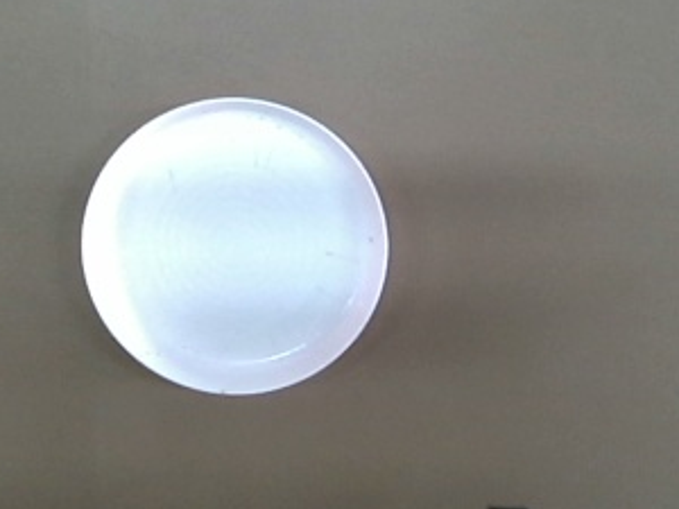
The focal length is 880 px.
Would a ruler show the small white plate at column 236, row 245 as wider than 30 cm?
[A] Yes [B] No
[B]

